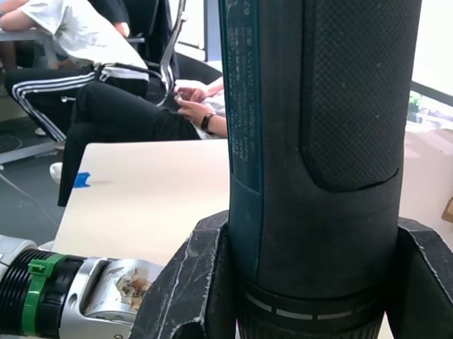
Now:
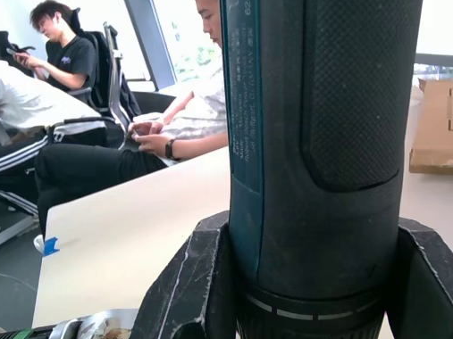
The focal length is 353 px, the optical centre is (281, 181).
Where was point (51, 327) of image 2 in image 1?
[82, 259]
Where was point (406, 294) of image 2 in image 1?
on the gripper
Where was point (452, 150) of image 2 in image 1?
out of view
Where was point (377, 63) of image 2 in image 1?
on the gripper
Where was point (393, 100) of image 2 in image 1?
on the gripper
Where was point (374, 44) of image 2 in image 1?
on the gripper
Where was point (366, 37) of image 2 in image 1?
on the gripper
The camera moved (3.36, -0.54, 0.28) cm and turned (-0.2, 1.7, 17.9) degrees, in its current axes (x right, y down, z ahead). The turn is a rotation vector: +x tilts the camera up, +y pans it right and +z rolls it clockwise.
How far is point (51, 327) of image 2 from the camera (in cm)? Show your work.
Match in image 1: (82, 259)
Lens distortion: small
Corrected for the turn = (82, 259) rotated by (0.2, -1.7, -17.9) degrees = (103, 319)
Disparity in x = 103 - 51 = 52 px
Pixels from centre = 103 - 281 = -178 px
Depth = (focal length * move right - pixels from centre * move ahead) / disparity = (353 * 3.36 - (-178) * 0.28) / 52 = (1186.08 - (-49.84)) / 52 = 1235.92 / 52 = 23.8 cm
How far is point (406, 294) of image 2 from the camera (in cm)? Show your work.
Match in image 1: it moves with the camera, so can't triangulate
Depth by eye ≈ 7.3 cm
